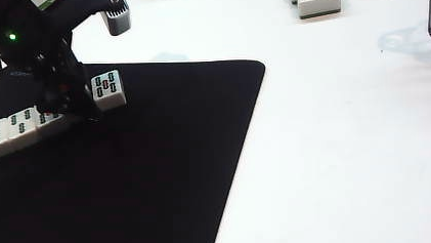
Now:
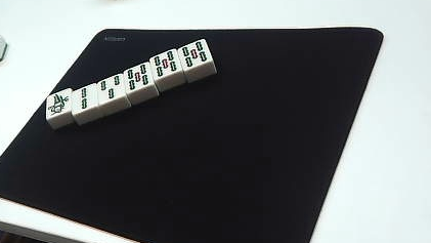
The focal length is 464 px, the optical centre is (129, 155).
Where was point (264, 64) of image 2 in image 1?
[163, 95]
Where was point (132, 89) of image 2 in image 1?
[43, 123]
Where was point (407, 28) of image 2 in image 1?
[285, 59]
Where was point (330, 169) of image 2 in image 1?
[224, 192]
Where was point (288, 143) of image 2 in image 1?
[187, 169]
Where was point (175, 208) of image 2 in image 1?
[84, 240]
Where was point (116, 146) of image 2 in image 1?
[24, 181]
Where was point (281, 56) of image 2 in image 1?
[178, 88]
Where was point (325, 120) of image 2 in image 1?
[218, 146]
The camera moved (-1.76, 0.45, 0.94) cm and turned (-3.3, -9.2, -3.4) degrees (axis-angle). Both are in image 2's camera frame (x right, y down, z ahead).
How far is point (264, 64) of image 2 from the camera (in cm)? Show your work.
Same point in image 1: (163, 95)
Lens distortion: small
With the camera's turn undone = (163, 95) rotated by (3.3, 9.2, 3.4) degrees = (245, 70)
Shift in x = 245 - 264 = -19 px
Pixels from centre = 245 - 129 = 116 px
Depth = (focal length * move right - pixels from centre * move ahead) / shift = (464 * (-1.76) - 116 * 0.94) / (-19) = (-816.64 - 109.04) / (-19) = -925.68 / (-19) = 48.7 cm
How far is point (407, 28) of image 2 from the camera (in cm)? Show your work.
Same point in image 1: (285, 59)
Lens distortion: small
With the camera's turn undone = (285, 59) rotated by (3.3, 9.2, 3.4) degrees = (383, 35)
Shift in x = 383 - 407 = -24 px
Pixels from centre = 383 - 129 = 254 px
Depth = (focal length * move right - pixels from centre * move ahead) / shift = (464 * (-1.76) - 254 * 0.94) / (-24) = (-816.64 - 238.76) / (-24) = -1055.4 / (-24) = 44.0 cm
